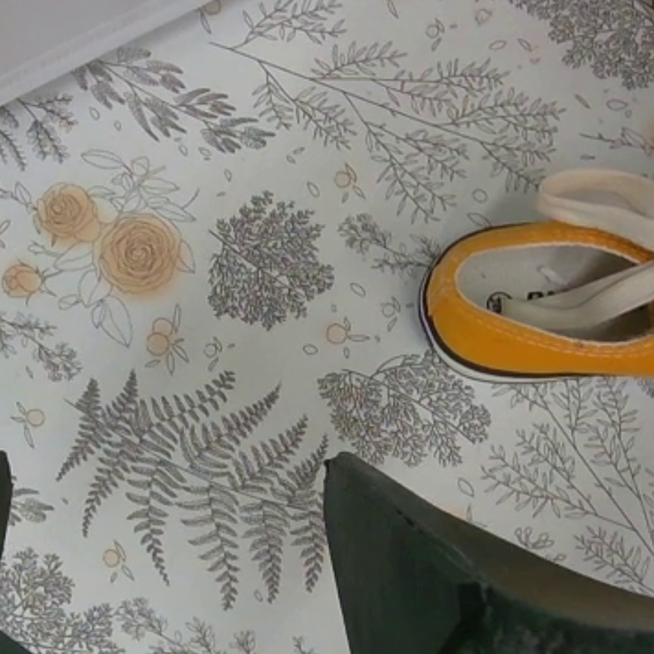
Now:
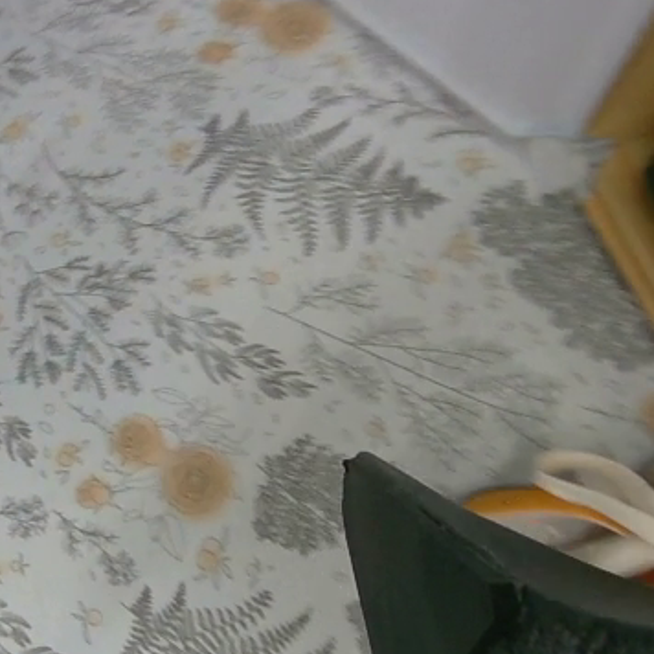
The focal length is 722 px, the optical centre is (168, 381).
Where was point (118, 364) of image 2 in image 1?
[37, 126]
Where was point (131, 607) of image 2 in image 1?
[77, 403]
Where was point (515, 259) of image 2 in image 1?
out of view
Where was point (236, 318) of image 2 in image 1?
[173, 59]
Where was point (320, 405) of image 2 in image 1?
[279, 155]
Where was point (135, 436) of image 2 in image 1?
[63, 210]
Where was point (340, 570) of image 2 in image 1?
[310, 342]
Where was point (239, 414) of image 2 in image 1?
[185, 173]
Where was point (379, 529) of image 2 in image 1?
on the gripper
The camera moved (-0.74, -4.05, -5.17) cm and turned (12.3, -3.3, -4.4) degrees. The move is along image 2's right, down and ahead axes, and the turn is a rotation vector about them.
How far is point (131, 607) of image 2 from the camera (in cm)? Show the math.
In image 1: (77, 403)
Lens distortion: small
Without the rotation = (77, 403) rotated by (-12.3, 3.3, 4.4) degrees = (110, 555)
Shift in y = 555 - 607 = -52 px
Pixels from centre = 555 - 381 = 174 px
Depth = (focal length · move down - pixels from centre · move ahead) / shift = (722 · (-4.05) - 174 · (-5.17)) / (-52) = (-2924.1 - (-899.58)) / (-52) = -2024.52 / (-52) = 38.9 cm
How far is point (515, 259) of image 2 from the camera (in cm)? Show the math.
In image 1: out of view, so can't triangulate
Estimated depth ≈ 40.8 cm
